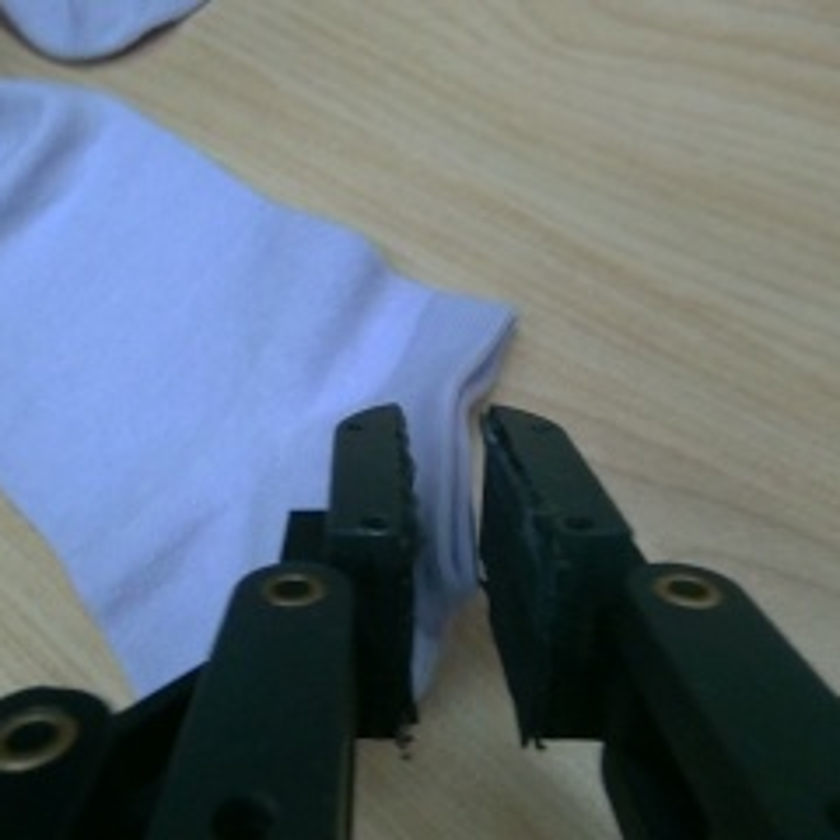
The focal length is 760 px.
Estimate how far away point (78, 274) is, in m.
0.166
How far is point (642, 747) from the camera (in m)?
0.066
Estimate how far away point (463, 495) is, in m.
0.112
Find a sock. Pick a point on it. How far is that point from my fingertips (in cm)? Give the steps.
Where the fingertips would meet: at (436, 463), depth ≈ 11.2 cm
Sock: at (138, 327), depth ≈ 15.8 cm
Ahead = object depth - fingertip depth = 15.8 - 11.2 = 4.6 cm
Right of the fingertips ≈ -5.8 cm
Down from the fingertips ≈ -2.6 cm
Distance = sqrt(ahead^2 + right^2 + down^2) = sqrt(4.6^2 + (-5.8)^2 + (-2.6)^2) = 7.8 cm
